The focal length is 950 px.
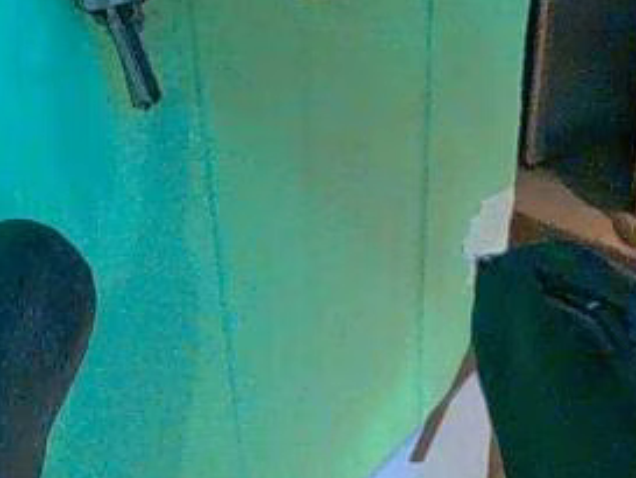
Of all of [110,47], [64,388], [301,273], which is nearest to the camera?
[64,388]

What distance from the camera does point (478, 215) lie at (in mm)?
462

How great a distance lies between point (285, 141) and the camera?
313 millimetres

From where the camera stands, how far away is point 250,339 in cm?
33.2

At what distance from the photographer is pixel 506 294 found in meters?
0.098

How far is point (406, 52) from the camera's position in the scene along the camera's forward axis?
36.2cm

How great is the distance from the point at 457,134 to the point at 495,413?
1.072 feet

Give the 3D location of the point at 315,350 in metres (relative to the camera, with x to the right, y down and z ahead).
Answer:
(-0.002, 0.043, 0.371)

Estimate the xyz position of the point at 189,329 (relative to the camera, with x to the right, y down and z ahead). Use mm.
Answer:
(-41, 29, 301)

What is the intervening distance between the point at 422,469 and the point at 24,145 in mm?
338

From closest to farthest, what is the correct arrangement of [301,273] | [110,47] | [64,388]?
[64,388], [110,47], [301,273]

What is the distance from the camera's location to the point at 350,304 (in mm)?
384

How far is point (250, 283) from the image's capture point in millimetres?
321

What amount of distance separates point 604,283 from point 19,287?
52 mm

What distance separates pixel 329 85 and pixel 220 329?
0.090 meters

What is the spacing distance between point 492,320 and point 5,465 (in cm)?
5.1

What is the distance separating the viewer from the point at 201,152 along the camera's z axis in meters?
0.278

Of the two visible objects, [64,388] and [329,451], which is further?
[329,451]

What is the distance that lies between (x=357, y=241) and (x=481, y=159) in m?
0.100

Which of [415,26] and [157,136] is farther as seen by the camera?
[415,26]

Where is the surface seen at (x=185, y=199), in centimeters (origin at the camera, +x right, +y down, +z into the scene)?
(-3.9, -1.2, 27.9)

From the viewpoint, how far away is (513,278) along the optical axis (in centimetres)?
9.6

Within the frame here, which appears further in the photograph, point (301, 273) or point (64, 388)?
point (301, 273)
